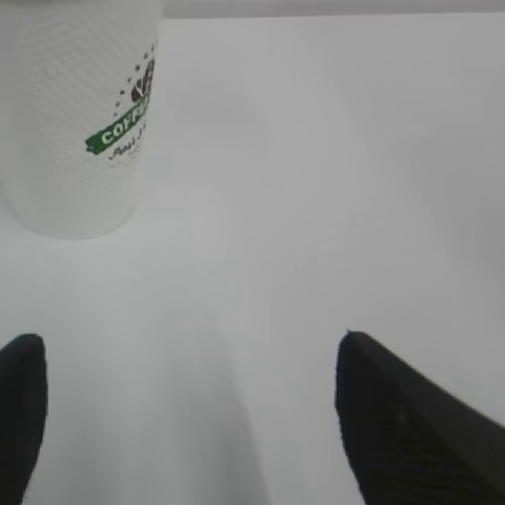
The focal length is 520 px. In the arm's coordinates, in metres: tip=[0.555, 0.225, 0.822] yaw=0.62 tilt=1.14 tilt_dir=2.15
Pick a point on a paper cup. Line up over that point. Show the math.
Paper cup: pixel (55, 73)
Spot straight below the gripper: (171, 475)
Offset right in the image ≈ -0.045 m
Offset up in the image ≈ 0.085 m
Image right, in the arm's axes = (cos(yaw), sin(yaw)) = (cos(0.62), sin(0.62)) = (0.814, 0.581)
Image up, in the arm's axes = (-sin(yaw), cos(yaw)) = (-0.581, 0.814)
Move = offset right × image right + offset up × image up = -0.045 × (0.814, 0.581) + 0.085 × (-0.581, 0.814) = (-0.086, 0.043) m
Goal = tip + move = (0.555, 0.225) + (-0.086, 0.043) = (0.469, 0.268) m
Length of the move = √((-0.086)² + 0.043²) = 0.096 m
Lined up before the move (within 0.02 m)? 0.096 ≥ 0.02, so no
